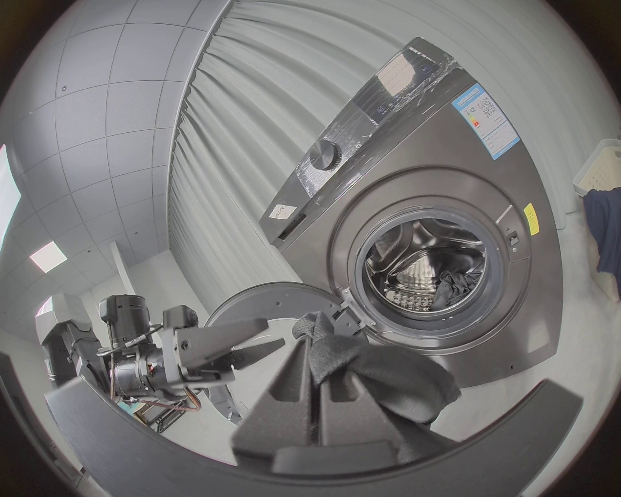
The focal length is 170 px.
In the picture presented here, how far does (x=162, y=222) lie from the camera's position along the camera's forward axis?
8.592ft

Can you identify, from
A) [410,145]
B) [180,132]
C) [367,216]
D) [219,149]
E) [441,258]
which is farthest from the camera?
[180,132]

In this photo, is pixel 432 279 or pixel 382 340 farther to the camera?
pixel 432 279

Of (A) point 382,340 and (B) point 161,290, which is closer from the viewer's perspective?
(A) point 382,340

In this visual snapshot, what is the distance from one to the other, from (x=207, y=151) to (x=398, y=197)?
1.728 m

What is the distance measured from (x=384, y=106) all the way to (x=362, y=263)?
12.18 inches

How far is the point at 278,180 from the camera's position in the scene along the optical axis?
1.004 metres

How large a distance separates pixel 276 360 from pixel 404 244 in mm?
552

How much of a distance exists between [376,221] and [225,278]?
6.796 ft

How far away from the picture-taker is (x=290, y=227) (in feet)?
1.428

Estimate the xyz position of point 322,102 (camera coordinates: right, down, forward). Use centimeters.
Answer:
(5.6, -75.4, 69.9)

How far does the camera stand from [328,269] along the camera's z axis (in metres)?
0.429

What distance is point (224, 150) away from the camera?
1.173m

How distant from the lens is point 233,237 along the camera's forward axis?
1.505m

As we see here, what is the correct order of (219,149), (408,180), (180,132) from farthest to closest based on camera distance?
1. (180,132)
2. (219,149)
3. (408,180)

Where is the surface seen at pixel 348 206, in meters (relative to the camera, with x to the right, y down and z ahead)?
(0.075, -0.083, 0.332)

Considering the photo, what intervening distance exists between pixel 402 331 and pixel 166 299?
4.267 metres

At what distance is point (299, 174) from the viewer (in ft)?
1.176

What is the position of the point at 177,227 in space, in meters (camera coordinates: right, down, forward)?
(-2.402, -0.357, 2.511)

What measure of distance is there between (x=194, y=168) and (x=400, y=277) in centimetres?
213.4

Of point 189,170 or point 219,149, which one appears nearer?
point 219,149

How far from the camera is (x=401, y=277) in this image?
0.642 m

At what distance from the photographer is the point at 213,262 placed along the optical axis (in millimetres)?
2001
